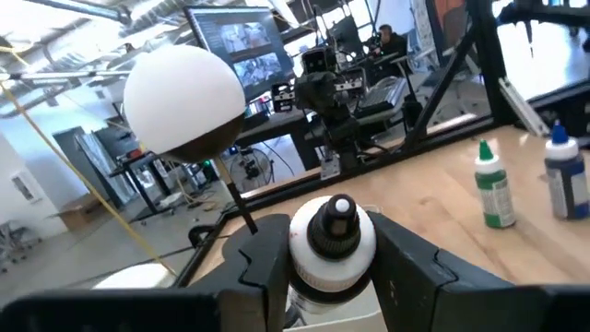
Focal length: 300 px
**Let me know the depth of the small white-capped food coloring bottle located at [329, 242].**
0.3 ft.

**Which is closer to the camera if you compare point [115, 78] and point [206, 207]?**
Point [206, 207].

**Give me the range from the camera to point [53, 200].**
17.0 ft.

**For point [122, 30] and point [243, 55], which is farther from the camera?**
Point [122, 30].

